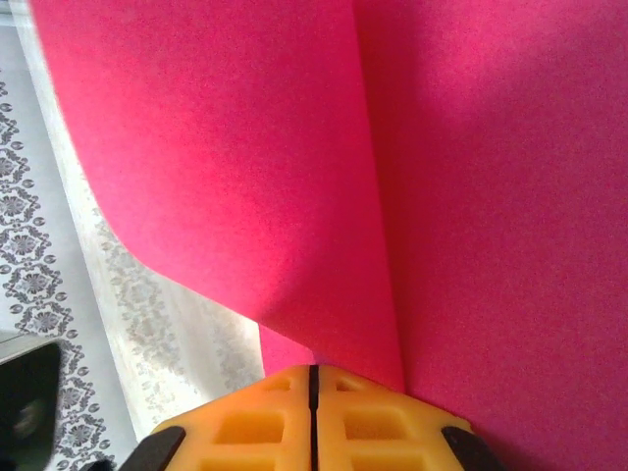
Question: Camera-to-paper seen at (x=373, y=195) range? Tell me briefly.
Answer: The paper seen at (x=373, y=195) sits 7.3 cm from the camera.

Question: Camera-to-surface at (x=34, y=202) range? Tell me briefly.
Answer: The surface at (x=34, y=202) sits 58.3 cm from the camera.

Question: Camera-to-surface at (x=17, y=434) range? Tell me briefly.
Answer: The surface at (x=17, y=434) sits 10.6 cm from the camera.

